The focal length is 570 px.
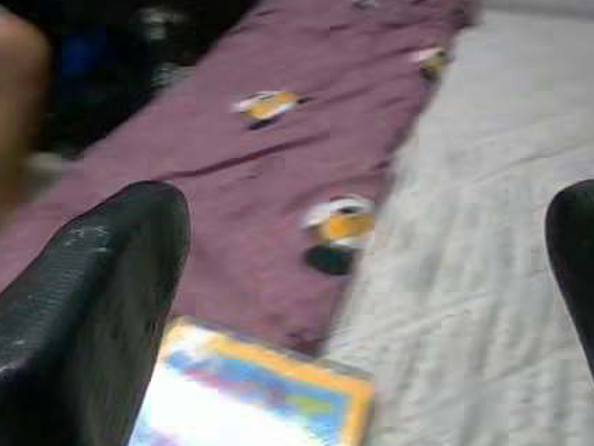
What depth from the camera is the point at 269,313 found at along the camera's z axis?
1.730 feet

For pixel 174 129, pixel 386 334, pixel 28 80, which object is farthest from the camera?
pixel 28 80

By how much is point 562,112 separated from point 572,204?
88.0 cm

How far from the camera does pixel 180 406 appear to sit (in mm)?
454

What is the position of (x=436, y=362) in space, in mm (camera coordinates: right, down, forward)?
(124, 124, 507)

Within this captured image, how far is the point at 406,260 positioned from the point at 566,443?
0.768 ft

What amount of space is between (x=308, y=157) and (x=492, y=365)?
0.359 meters

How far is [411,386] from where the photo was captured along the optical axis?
490 millimetres

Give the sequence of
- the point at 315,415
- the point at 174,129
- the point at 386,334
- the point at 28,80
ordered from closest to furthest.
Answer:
the point at 315,415 → the point at 386,334 → the point at 174,129 → the point at 28,80

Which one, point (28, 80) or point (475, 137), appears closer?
point (475, 137)

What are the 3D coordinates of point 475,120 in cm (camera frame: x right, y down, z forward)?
(27.5, -15.7, 85.2)

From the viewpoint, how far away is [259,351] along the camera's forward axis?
484mm

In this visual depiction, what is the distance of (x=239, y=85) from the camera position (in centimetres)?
92.9

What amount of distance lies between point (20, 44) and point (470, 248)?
829mm

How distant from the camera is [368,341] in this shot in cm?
53.0

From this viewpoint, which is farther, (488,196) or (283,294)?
(488,196)

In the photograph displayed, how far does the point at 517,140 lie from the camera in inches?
31.66

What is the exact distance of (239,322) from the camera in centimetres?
51.0

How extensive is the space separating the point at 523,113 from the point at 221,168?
481 millimetres

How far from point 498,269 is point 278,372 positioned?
269 mm

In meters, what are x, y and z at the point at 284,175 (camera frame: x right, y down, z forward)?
(-0.016, -0.060, 0.710)

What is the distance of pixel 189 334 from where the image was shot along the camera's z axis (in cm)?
49.2

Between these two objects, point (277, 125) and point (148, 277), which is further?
point (277, 125)
